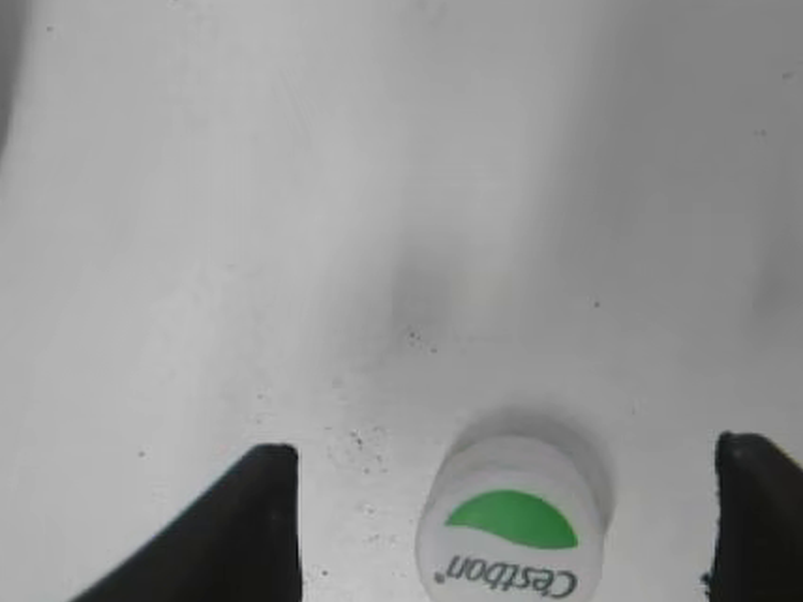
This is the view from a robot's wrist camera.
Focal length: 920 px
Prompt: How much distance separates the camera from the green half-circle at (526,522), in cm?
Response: About 14.6 cm from the camera.

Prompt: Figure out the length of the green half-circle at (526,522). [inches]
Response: About 0.7 in.

